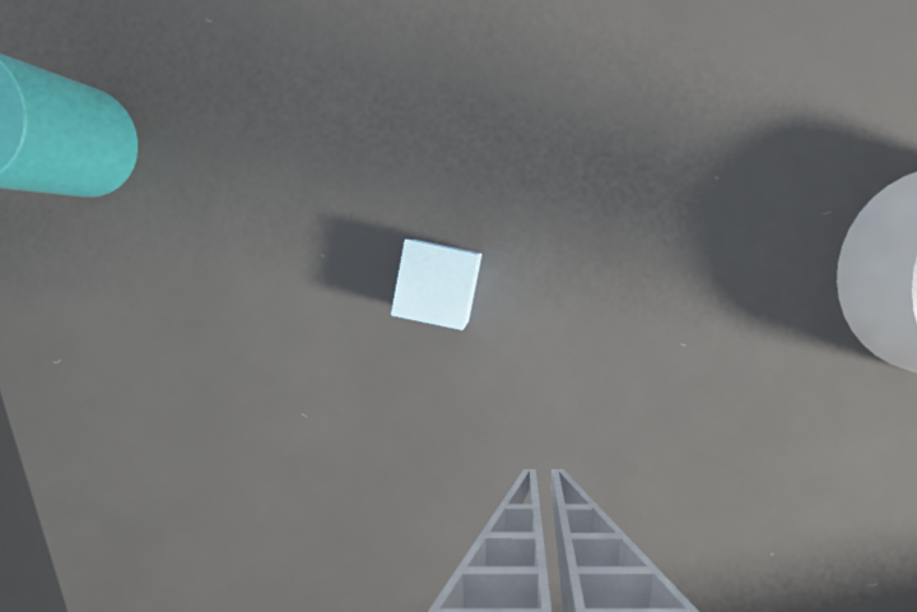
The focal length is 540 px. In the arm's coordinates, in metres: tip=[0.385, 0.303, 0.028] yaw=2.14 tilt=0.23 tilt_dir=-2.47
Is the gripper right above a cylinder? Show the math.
Cylinder: pixel (43, 130)
Going straight down, the gripper lands at: (530, 366)
Error right in the image ≈ -0.181 m
Error up in the image ≈ 0.098 m
Image right, in the arm's axes = (cos(yaw), sin(yaw)) = (cos(2.14), sin(2.14)) = (-0.539, 0.842)
Image up, in the arm's axes = (-sin(yaw), cos(yaw)) = (-0.842, -0.539)
Move = error right × image right + error up × image up = -0.181 × (-0.539, 0.842) + 0.098 × (-0.842, -0.539) = (0.015, -0.205) m
New position = tip + move = (0.385, 0.303) + (0.015, -0.205) = (0.400, 0.098) m
Length of the move = √(0.015² + (-0.205)²) = 0.206 m
Lined up (within 0.02 m)? 0.206 ≥ 0.02, so no
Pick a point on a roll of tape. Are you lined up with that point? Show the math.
Roll of tape: pixel (908, 264)
Going straight down, the gripper lands at: (530, 366)
Error right in the image ≈ 0.142 m
Error up in the image ≈ 0.051 m
Image right, in the arm's axes = (cos(yaw), sin(yaw)) = (cos(2.14), sin(2.14)) = (-0.539, 0.842)
Image up, in the arm's axes = (-sin(yaw), cos(yaw)) = (-0.842, -0.539)
Move = error right × image right + error up × image up = 0.142 × (-0.539, 0.842) + 0.051 × (-0.842, -0.539) = (-0.119, 0.092) m
New position = tip + move = (0.385, 0.303) + (-0.119, 0.092) = (0.266, 0.395) m
Length of the move = √((-0.119)² + 0.092²) = 0.150 m
Lined up (within 0.02 m)? 0.150 ≥ 0.02, so no
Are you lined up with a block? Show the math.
Block: pixel (436, 283)
Going straight down, the gripper lands at: (530, 366)
Error right in the image ≈ -0.040 m
Error up in the image ≈ 0.041 m
Image right, in the arm's axes = (cos(yaw), sin(yaw)) = (cos(2.14), sin(2.14)) = (-0.539, 0.842)
Image up, in the arm's axes = (-sin(yaw), cos(yaw)) = (-0.842, -0.539)
Move = error right × image right + error up × image up = -0.040 × (-0.539, 0.842) + 0.041 × (-0.842, -0.539) = (-0.013, -0.056) m
New position = tip + move = (0.385, 0.303) + (-0.013, -0.056) = (0.372, 0.247) m
Length of the move = √((-0.013)² + (-0.056)²) = 0.057 m
Lined up (within 0.02 m)? 0.057 ≥ 0.02, so no
